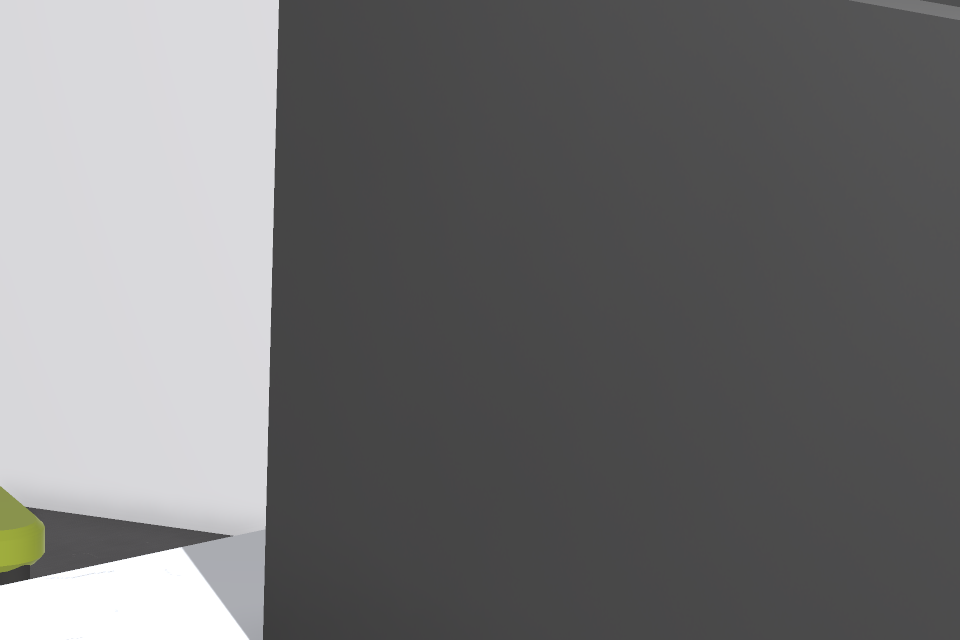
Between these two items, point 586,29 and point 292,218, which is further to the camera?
point 292,218

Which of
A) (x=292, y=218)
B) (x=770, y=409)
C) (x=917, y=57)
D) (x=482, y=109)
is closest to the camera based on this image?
(x=917, y=57)

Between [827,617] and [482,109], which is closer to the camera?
[827,617]

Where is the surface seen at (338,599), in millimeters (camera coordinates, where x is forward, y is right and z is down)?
(787, -31, 60)

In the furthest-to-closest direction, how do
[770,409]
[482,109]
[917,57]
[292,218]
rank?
[292,218] > [482,109] > [770,409] > [917,57]

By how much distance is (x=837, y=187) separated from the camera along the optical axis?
2.057ft

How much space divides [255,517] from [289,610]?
354.4 centimetres

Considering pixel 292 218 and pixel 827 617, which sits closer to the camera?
pixel 827 617

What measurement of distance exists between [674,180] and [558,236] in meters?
0.041

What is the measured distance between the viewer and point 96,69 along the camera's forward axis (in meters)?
4.318

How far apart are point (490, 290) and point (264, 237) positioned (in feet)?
11.672

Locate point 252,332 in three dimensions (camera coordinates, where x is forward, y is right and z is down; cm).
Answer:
(429.9, -26.8, 1.5)

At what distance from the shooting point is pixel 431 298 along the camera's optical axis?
745 mm

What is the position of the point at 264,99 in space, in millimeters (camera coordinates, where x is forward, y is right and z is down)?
(4243, -251, -256)

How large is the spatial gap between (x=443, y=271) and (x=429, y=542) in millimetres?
57

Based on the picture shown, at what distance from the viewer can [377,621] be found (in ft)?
2.537

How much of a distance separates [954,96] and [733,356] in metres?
0.079

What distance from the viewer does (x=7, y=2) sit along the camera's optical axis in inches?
171.15

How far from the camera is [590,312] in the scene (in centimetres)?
69.5

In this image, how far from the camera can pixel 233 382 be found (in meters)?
4.320

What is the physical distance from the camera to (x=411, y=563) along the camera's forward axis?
75.9 cm

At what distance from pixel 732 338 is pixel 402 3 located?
5.04 inches

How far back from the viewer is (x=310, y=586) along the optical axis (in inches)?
31.38
